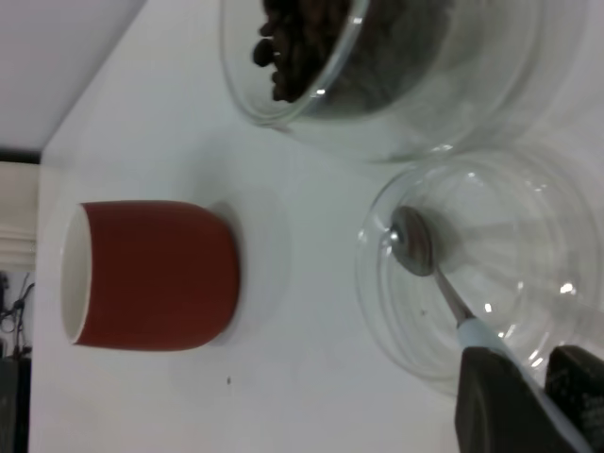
Determine the distance from the spoon seen at (416,243) to the lid seen at (377,282).
Answer:
1.3 inches.
the red cup broader than 10 inches
Answer:
Nope.
Identify whichever of the lid and the red cup lies farther from the camera.
Answer:
The red cup.
